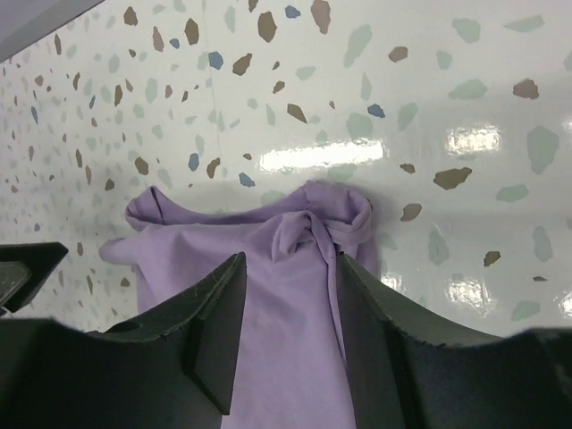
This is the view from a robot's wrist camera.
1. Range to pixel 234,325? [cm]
Around 11.8cm.
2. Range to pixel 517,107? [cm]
Around 16.7cm.
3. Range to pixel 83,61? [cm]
Around 34.8cm.
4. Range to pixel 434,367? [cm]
Around 4.8cm.
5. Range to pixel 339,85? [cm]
Around 21.3cm.
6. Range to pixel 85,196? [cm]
Around 39.3cm.
